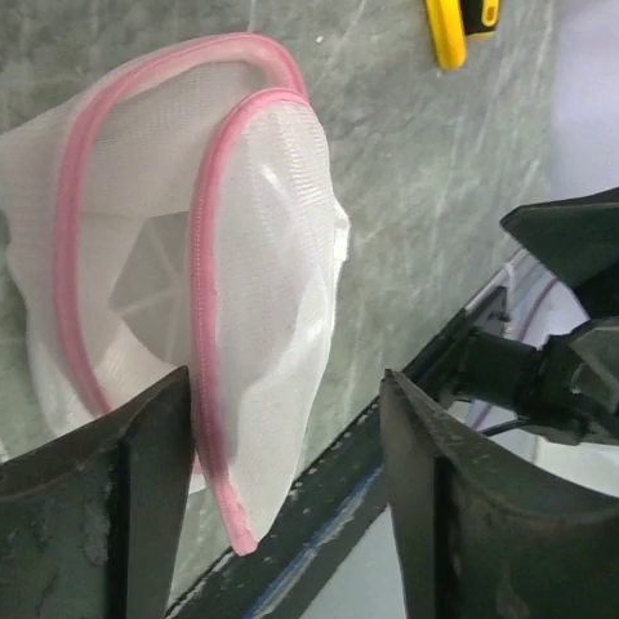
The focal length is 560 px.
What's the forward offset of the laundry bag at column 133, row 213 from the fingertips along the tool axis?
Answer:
Looks like 55 mm.
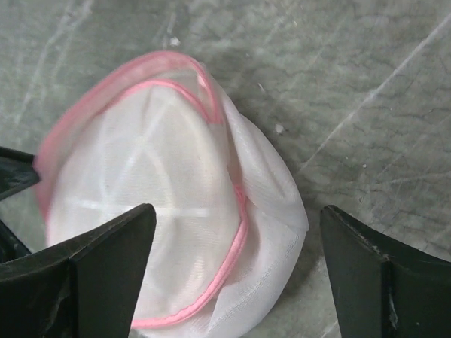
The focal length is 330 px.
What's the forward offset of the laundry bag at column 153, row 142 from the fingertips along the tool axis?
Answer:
Looks like 48 mm.
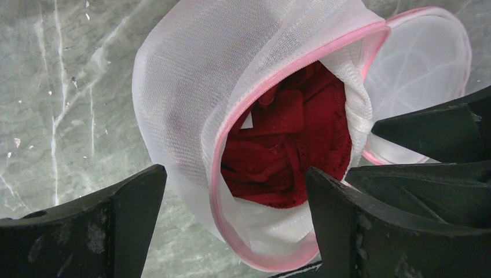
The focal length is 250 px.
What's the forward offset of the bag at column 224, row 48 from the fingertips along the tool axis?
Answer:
Looks like 59 mm.
